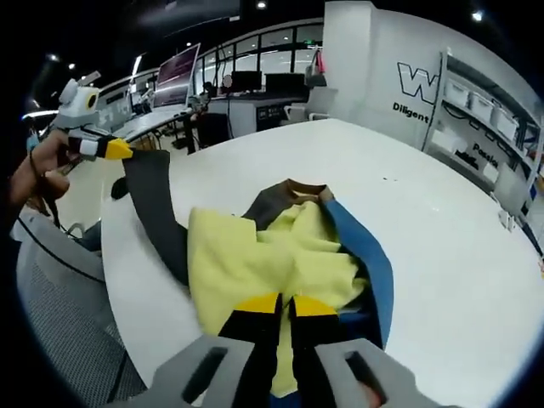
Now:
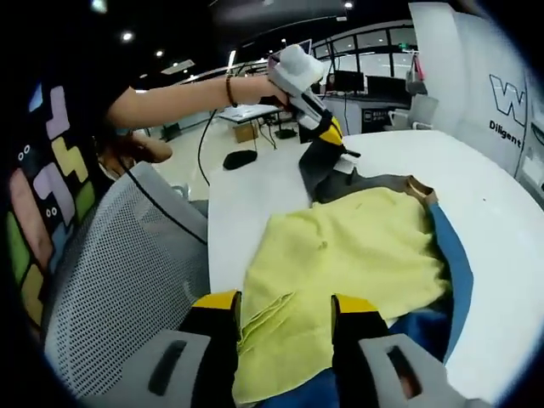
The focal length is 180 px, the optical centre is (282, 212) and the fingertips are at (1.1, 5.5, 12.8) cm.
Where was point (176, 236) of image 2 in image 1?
[76, 284]
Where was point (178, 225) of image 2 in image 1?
[77, 271]
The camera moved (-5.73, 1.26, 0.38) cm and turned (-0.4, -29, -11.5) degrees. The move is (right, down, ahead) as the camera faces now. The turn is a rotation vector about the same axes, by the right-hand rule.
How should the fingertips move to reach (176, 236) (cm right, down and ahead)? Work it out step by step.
In image 1: (76, 284)
Lens distortion: too large to triangulate
Depth by eye: about 22.0 cm
Right of the camera: about -14.9 cm
Down from the camera: about 3.4 cm
Offset = (right, down, depth) - fingertips = (-14.9, 3.4, 22.0) - (1.1, 5.5, 12.8) = (-16.0, -2.1, 9.2) cm
Would closing now pinch that exact spot? no
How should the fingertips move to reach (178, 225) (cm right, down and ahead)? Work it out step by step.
In image 1: (77, 271)
Lens distortion: too large to triangulate
Depth by eye: about 23.3 cm
Right of the camera: about -15.2 cm
Down from the camera: about 1.9 cm
Offset = (right, down, depth) - fingertips = (-15.2, 1.9, 23.3) - (1.1, 5.5, 12.8) = (-16.3, -3.6, 10.5) cm
Would closing now pinch that exact spot? no
